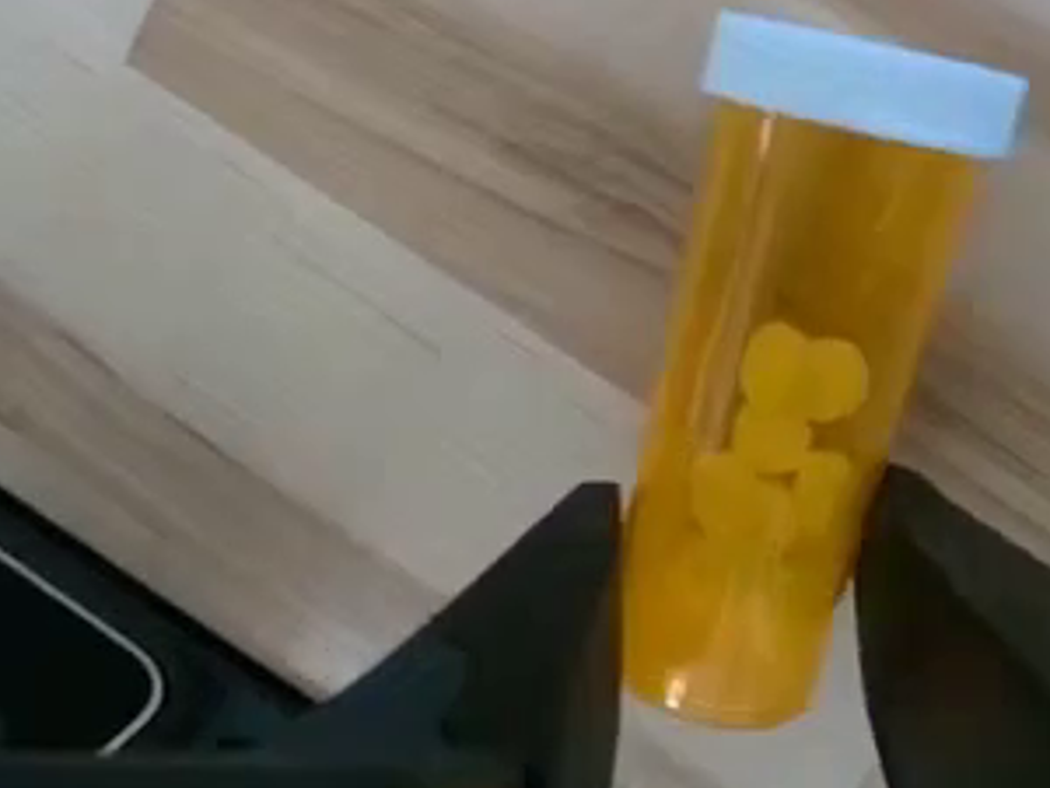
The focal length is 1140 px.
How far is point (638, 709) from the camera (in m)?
0.12
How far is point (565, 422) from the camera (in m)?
0.12
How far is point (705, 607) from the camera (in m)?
0.10
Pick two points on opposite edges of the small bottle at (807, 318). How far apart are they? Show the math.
Real size ≈ 6.0 cm
Edges: (711, 723), (874, 42)
Apparent size = √((874 − 711)² + (723 − 42)²) = 700 px
